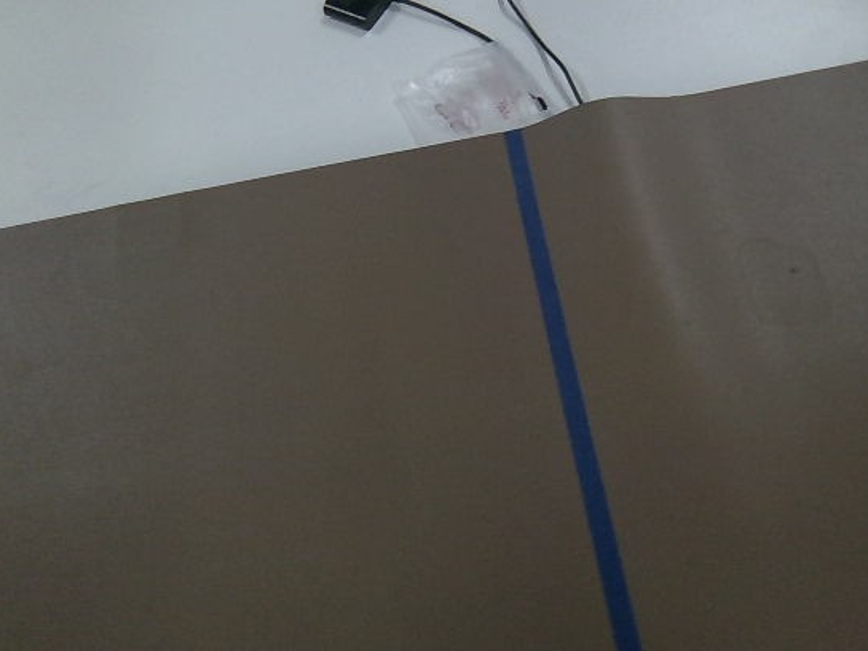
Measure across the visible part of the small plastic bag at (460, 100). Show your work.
Real size ≈ 9.8 cm
Opposite edges: (407, 121), (528, 75)
Size in the image = √((528 - 407)² + (121 - 75)²) = 129 px
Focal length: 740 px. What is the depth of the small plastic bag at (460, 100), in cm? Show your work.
Distance from the camera = focal length × real size / size in the image = 740 × 9.8 / 129 = 56.2 cm
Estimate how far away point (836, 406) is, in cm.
33.4
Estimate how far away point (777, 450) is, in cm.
32.8
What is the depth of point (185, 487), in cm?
35.4
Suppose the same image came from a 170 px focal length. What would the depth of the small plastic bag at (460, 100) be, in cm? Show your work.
Distance from the camera = focal length × real size / size in the image = 170 × 9.8 / 129 = 12.9 cm
